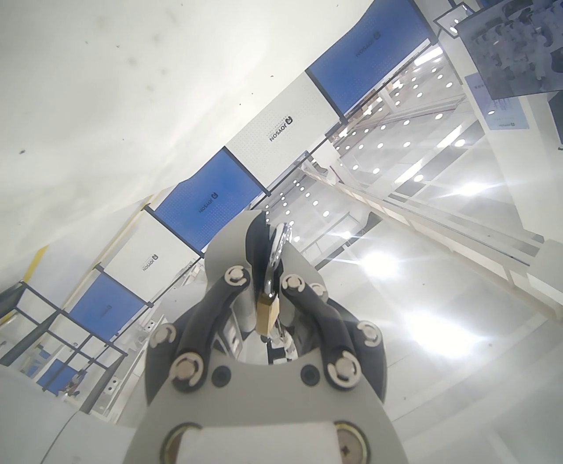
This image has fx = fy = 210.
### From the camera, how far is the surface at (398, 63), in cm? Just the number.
249

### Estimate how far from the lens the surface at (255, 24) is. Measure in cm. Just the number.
17

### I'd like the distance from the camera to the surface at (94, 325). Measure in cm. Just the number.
437

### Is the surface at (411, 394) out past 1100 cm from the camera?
No

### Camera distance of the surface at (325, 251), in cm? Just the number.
715

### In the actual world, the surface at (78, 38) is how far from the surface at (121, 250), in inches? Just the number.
175

